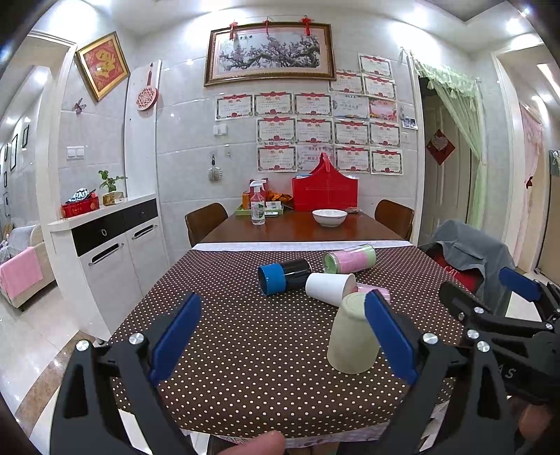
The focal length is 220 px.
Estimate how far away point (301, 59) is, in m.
1.19
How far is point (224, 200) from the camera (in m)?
1.54
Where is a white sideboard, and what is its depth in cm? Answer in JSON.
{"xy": [111, 248], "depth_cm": 99.6}
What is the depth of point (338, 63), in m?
1.20
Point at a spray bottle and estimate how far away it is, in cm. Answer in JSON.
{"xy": [257, 201], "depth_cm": 103.6}
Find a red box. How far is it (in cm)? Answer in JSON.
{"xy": [325, 188], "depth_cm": 130.2}
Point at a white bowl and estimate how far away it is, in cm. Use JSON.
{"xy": [327, 217], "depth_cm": 95.2}
